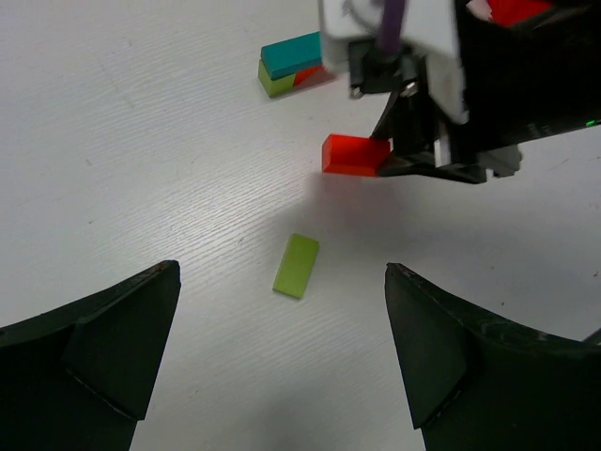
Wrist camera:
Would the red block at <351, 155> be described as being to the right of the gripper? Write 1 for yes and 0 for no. 1
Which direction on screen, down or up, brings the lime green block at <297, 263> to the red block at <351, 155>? up
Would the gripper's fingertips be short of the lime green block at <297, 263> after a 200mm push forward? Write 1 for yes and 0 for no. 0
